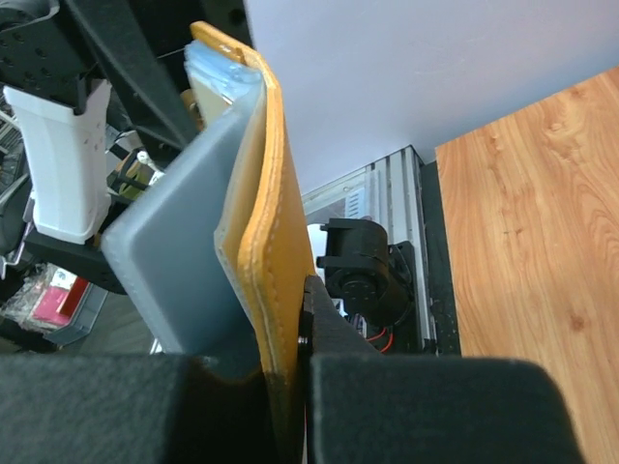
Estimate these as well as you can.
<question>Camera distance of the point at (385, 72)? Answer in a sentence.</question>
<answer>The depth is 24.2 inches.</answer>
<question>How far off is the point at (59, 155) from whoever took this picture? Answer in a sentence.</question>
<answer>I'd estimate 13.6 inches.</answer>
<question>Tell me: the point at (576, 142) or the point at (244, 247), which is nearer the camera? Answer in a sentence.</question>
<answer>The point at (244, 247) is nearer the lens.</answer>
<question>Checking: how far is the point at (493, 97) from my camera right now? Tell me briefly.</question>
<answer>Close to 24.4 inches.</answer>
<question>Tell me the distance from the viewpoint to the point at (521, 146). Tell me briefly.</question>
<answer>Around 21.9 inches.</answer>
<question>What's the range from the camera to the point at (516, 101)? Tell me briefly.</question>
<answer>Around 24.3 inches.</answer>
